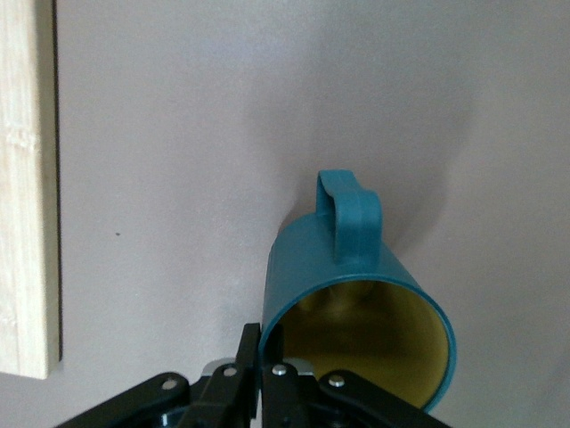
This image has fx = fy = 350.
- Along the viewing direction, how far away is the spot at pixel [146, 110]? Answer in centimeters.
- 20 centimeters
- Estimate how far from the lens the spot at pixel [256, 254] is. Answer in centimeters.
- 23 centimeters
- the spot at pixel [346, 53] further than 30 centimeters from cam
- No
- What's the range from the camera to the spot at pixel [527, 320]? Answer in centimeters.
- 24 centimeters
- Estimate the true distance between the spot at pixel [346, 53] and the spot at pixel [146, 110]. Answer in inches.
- 5 inches
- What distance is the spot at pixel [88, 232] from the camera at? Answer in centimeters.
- 23 centimeters
